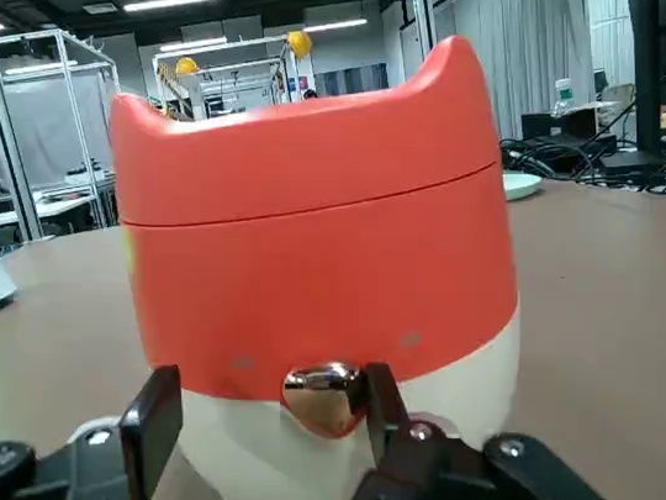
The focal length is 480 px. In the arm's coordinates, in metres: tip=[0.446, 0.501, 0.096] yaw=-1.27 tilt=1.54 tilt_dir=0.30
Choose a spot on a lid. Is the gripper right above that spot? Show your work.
Lid: pixel (313, 151)
Going straight down, the gripper lands at: (275, 381)
Offset right in the picture ≈ 0.023 m
Offset up in the picture ≈ -0.002 m
Picture right, in the arm's axes = (cos(yaw), sin(yaw)) = (cos(-1.27), sin(-1.27)) = (0.296, -0.955)
Picture up, in the arm's axes = (-sin(yaw), cos(yaw)) = (0.955, 0.296)
Move = offset right · picture right + offset up · picture up = 0.023 · (0.296, -0.955) + (-0.002) · (0.955, 0.296) = (0.005, -0.023) m
Target = tip + move = (0.446, 0.501) + (0.005, -0.023) = (0.451, 0.478) m
Length of the move = √(0.005² + (-0.023)²) = 0.024 m
Lined up (within 0.02 m)? 0.024 ≥ 0.02, so no
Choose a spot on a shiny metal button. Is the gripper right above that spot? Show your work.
Shiny metal button: pixel (323, 394)
Going straight down, the gripper lands at: (275, 381)
Offset right in the picture ≈ 0.015 m
Offset up in the picture ≈ -0.005 m
Picture right, in the arm's axes = (cos(yaw), sin(yaw)) = (cos(-1.27), sin(-1.27)) = (0.296, -0.955)
Picture up, in the arm's axes = (-sin(yaw), cos(yaw)) = (0.955, 0.296)
Move = offset right · picture right + offset up · picture up = 0.015 · (0.296, -0.955) + (-0.005) · (0.955, 0.296) = (0.000, -0.016) m
Target = tip + move = (0.446, 0.501) + (0.000, -0.016) = (0.446, 0.485) m
Length of the move = √(0.000² + (-0.016)²) = 0.016 m
Lined up (within 0.02 m)? 0.016 < 0.02, so yes
